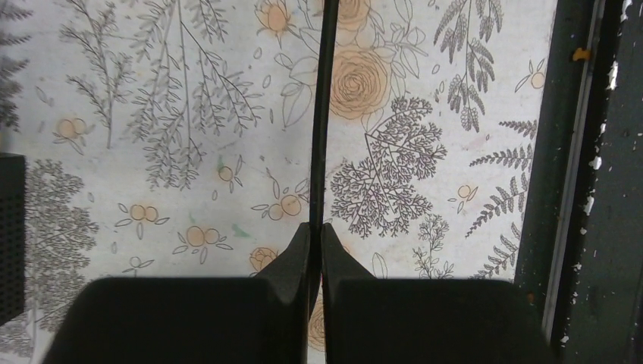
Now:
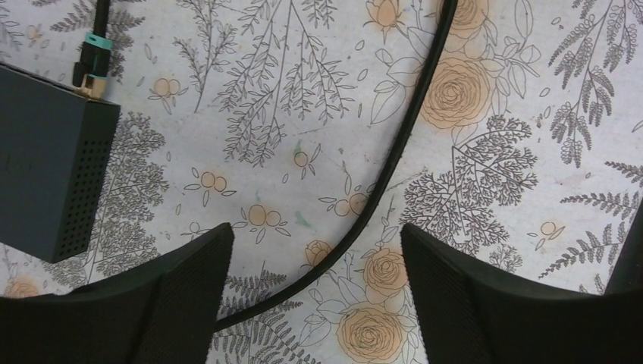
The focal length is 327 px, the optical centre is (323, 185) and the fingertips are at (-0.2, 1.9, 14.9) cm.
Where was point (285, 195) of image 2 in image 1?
[218, 211]
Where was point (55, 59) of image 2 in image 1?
out of view
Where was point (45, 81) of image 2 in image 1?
out of view
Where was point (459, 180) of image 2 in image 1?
[378, 164]
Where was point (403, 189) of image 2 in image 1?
[328, 182]
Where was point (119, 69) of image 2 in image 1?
[13, 118]
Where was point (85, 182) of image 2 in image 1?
[2, 243]
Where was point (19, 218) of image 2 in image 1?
out of view
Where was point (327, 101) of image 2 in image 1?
[238, 113]
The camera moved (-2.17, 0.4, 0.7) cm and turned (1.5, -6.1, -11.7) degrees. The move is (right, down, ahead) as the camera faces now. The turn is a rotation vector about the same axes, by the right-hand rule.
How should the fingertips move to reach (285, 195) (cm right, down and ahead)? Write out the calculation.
In image 1: (218, 211)
Lens distortion: small
Corrected for the turn = (218, 211) rotated by (-1.5, 6.1, 11.7) degrees = (251, 201)
Parallax in x = 251 - 285 = -34 px
Pixels from centre = 251 - 323 = -72 px
Depth = (focal length × move right - pixels from centre × move ahead) / parallax = (327 × (-2.17) - (-72) × 0.7) / (-34) = (-709.59 - (-50.4)) / (-34) = -659.19 / (-34) = 19.4 cm
Right of the camera = (x - centre x) × depth / focal length = (285 - 323) × 19.4 / 327 = -2.3 cm
Down from the camera = (y - centre y) × depth / focal length = (195 - 185) × 19.4 / 327 = 0.6 cm
Offset = (right, down, depth) - fingertips = (-2.3, 0.6, 19.4) - (-0.2, 1.9, 14.9) = (-2.1, -1.3, 4.5) cm
Between the fingers? no
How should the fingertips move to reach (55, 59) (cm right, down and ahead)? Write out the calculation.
In image 1: out of view, so can't triangulate
Depth by eye ≈ 19.9 cm
Right of the camera ≈ -16.5 cm
Down from the camera ≈ -7.8 cm
Offset = (right, down, depth) - fingertips = (-16.5, -7.8, 19.9) - (-0.2, 1.9, 14.9) = (-16.3, -9.7, 5.0) cm
Between the fingers? no
